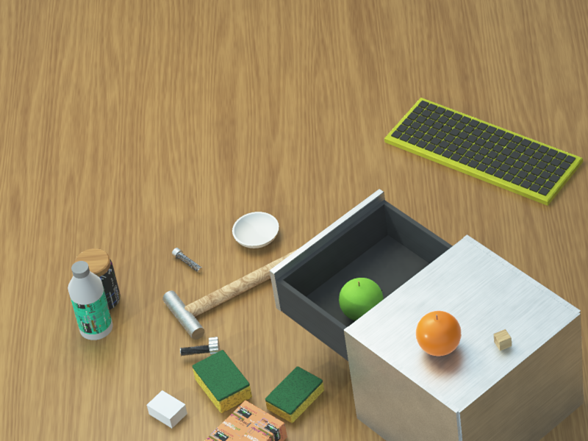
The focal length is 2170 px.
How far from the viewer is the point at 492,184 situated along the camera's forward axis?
4.036 meters

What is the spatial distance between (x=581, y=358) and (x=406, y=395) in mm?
308

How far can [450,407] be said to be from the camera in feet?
11.104

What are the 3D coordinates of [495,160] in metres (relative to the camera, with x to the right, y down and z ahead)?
(0.375, -0.112, 4.056)

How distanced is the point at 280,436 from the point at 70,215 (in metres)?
0.712

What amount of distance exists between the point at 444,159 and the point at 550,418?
26.35 inches

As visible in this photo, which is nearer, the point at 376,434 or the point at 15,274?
the point at 376,434

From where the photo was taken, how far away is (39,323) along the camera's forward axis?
12.872ft

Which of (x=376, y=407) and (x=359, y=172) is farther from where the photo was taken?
(x=359, y=172)

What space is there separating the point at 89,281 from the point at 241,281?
0.284 m

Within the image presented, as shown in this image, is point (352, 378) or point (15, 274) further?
point (15, 274)

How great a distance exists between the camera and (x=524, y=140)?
408.4 cm

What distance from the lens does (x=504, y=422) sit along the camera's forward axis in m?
3.493

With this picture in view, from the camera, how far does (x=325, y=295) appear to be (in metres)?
3.725

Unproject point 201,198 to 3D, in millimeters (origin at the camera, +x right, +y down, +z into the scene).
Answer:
(-175, -41, 4099)

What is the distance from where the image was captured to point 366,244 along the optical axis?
12.391ft

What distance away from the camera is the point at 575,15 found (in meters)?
4.341
